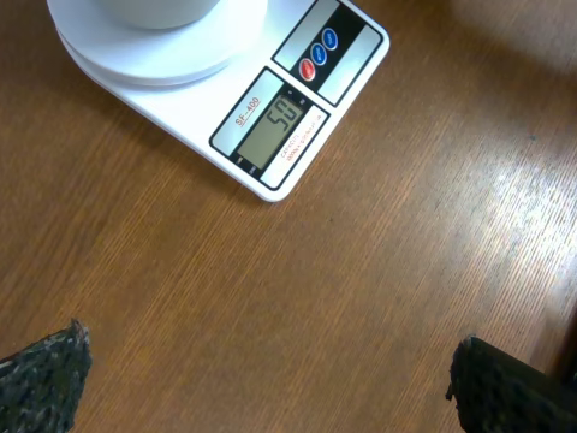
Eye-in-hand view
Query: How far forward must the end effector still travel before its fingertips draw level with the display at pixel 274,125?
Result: 19.2 centimeters
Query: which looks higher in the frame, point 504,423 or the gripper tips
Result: the gripper tips
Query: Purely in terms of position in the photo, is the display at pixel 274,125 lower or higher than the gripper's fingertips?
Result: higher
